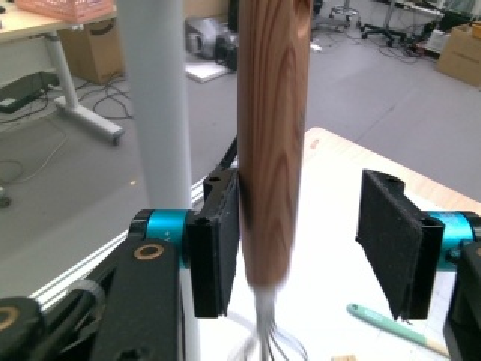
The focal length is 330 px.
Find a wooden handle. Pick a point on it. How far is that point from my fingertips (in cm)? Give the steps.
Where the fingertips would meet: at (299, 198), depth ≈ 11.2 cm
Wooden handle: at (274, 30), depth ≈ 8.3 cm
Forward = object depth - fingertip depth = 8.3 - 11.2 = -2.9 cm
Right of the fingertips ≈ -0.9 cm
Down from the fingertips ≈ -4.5 cm
Straight-line distance = sqrt(forward^2 + right^2 + down^2) = sqrt((-2.9)^2 + (-0.9)^2 + (-4.5)^2) = 5.4 cm
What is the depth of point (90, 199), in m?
1.356
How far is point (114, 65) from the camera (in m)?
2.105
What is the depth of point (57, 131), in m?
1.661
